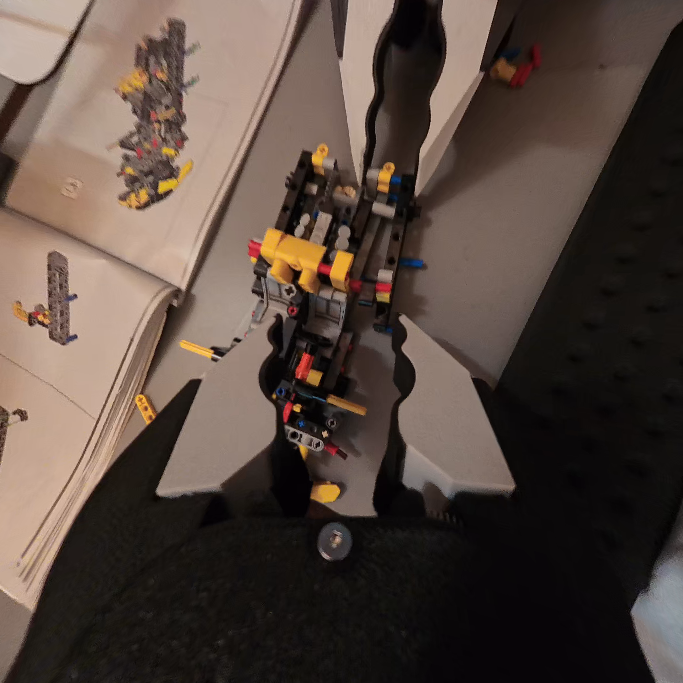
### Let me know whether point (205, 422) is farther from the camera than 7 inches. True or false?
False

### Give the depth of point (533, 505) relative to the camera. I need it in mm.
59 millimeters

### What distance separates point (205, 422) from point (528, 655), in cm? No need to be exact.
7 centimeters

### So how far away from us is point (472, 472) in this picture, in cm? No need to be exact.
6 centimeters

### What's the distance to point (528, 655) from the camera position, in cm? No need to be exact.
4 centimeters

